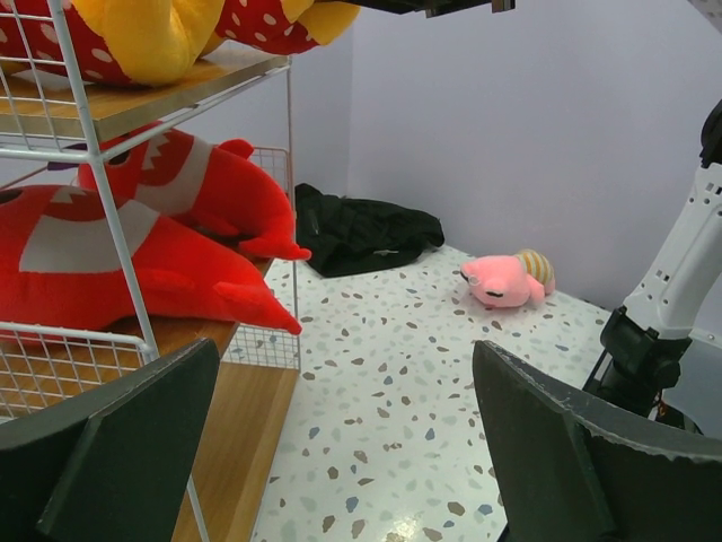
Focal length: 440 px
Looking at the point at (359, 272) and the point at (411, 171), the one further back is the point at (411, 171).
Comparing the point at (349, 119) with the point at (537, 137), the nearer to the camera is the point at (537, 137).
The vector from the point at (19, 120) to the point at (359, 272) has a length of 72.1 centimeters.
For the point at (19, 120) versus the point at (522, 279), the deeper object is the point at (522, 279).
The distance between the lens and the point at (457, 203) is 100.0 centimeters.
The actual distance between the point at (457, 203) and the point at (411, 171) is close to 14.3 centimeters.
